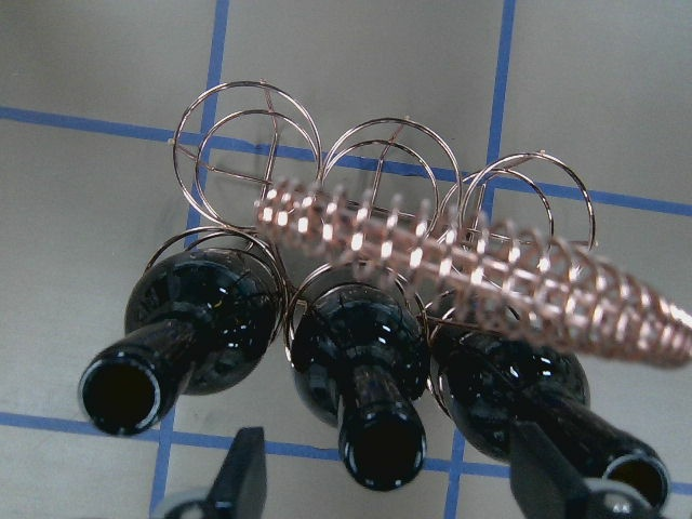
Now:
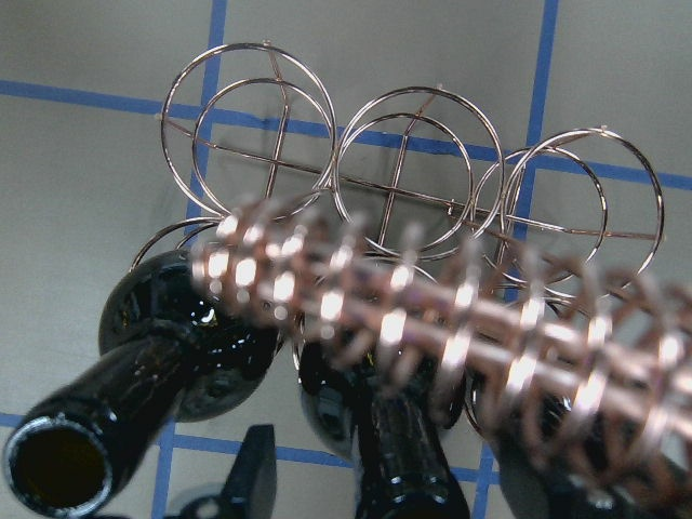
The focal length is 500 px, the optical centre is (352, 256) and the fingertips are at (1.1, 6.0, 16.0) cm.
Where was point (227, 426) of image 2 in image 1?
[221, 423]
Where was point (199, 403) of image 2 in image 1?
[206, 378]
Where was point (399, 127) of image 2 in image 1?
[375, 152]
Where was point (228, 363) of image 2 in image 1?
[234, 343]
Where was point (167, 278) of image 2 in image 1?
[180, 274]
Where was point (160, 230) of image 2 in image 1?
[167, 240]
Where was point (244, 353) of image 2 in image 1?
[246, 336]
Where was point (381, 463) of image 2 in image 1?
[357, 398]
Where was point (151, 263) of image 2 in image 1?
[165, 263]
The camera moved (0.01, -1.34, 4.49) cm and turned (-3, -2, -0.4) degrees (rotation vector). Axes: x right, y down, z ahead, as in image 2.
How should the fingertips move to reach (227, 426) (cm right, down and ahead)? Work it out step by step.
Same point in image 1: (221, 423)
Lens distortion: small
Without the rotation = (221, 423) rotated by (3, 2, 0.4) degrees = (240, 392)
Disparity in y = 392 - 426 = -34 px
Pixels from centre = 392 - 256 = 136 px
Depth = (focal length × move down - pixels from centre × move ahead) / disparity = (500 × (-1.34) - 136 × 4.49) / (-34) = (-670 - 610.64) / (-34) = -1280.64 / (-34) = 37.7 cm
Right of the camera = (x - centre x) × depth / focal length = (227 - 352) × 37.7 / 500 = -9.4 cm
Down from the camera = (y - centre y) × depth / focal length = (426 - 256) × 37.7 / 500 = 12.8 cm
Offset = (right, down, depth) - fingertips = (-9.4, 12.8, 37.7) - (1.1, 6.0, 16.0) = (-10.5, 6.8, 21.7) cm
If I closed now, would that point be between the fingertips? no
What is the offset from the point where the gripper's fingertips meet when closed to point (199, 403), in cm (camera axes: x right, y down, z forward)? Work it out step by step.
Same point in image 1: (206, 378)
Lens distortion: small
Without the rotation = (206, 378) rotated by (3, 2, 0.4) degrees = (226, 349)
Disparity in y = 349 - 403 = -54 px
Pixels from centre = 349 - 256 = 93 px
Depth = (focal length × move down - pixels from centre × move ahead) / disparity = (500 × (-1.34) - 93 × 4.49) / (-54) = (-670 - 417.57) / (-54) = -1087.57 / (-54) = 20.1 cm
Right of the camera = (x - centre x) × depth / focal length = (199 - 352) × 20.1 / 500 = -6.2 cm
Down from the camera = (y - centre y) × depth / focal length = (403 - 256) × 20.1 / 500 = 5.9 cm
Offset = (right, down, depth) - fingertips = (-6.2, 5.9, 20.1) - (1.1, 6.0, 16.0) = (-7.3, -0.1, 4.1) cm
If I closed now, would that point be between the fingertips? no
